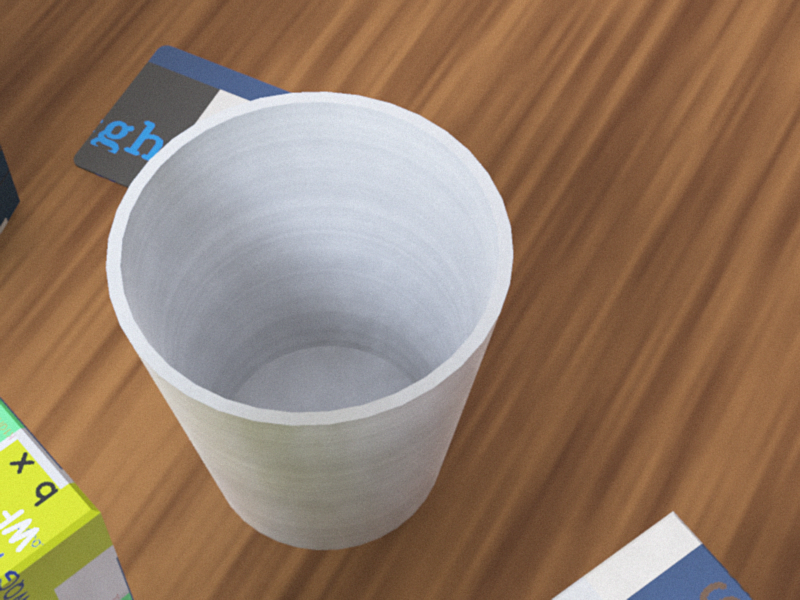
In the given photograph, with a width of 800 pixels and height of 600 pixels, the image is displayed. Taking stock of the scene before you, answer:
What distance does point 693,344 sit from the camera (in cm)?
43.2

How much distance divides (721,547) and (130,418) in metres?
0.161

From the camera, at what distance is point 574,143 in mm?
471

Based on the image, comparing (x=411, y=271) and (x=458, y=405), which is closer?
(x=458, y=405)

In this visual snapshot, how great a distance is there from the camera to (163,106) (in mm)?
478

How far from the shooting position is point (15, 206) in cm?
45.6

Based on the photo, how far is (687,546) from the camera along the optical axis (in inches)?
13.18

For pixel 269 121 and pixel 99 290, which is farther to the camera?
pixel 99 290

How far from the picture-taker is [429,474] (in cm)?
38.2

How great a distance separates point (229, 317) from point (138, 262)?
55 millimetres

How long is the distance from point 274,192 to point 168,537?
0.095 metres

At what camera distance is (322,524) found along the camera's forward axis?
1.238 feet

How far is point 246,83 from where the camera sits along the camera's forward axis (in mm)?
483

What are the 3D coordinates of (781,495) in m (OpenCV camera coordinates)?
(0.100, 0.051, 0.406)

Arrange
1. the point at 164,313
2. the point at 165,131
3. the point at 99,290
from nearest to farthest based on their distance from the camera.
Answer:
the point at 164,313, the point at 99,290, the point at 165,131

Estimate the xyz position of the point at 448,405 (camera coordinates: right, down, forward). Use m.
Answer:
(0.011, 0.023, 0.340)

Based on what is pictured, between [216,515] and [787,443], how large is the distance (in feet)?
0.504

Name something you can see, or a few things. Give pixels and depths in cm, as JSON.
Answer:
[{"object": "cup", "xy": [313, 304], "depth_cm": 41.4}]
